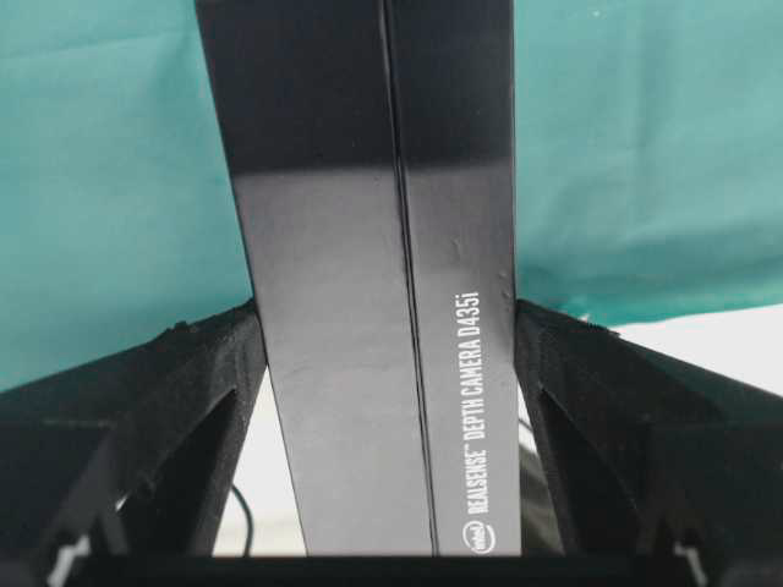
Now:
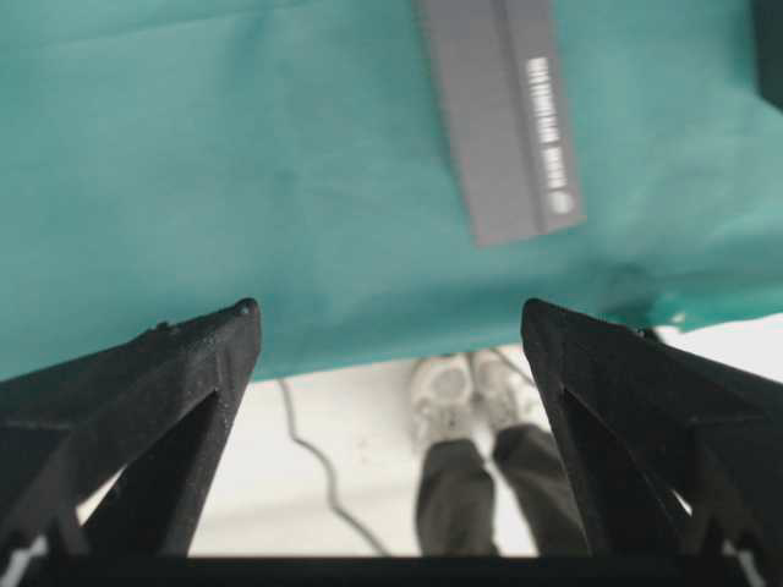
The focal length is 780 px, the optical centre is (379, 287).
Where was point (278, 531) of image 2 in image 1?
hidden
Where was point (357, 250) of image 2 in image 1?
hidden
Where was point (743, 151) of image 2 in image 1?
[641, 164]
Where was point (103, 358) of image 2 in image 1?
on the gripper
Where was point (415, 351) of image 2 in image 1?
hidden
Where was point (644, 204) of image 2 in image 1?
[550, 211]
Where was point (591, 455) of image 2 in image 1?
on the gripper
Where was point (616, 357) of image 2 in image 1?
on the gripper
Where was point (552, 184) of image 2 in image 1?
hidden
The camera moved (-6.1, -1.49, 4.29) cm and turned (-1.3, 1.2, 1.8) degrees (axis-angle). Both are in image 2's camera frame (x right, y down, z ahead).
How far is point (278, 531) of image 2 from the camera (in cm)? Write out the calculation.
In image 1: hidden, so can't triangulate
Depth ~ 60.0 cm
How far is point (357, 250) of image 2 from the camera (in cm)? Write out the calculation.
In image 1: hidden, so can't triangulate
Depth ~ 46.7 cm
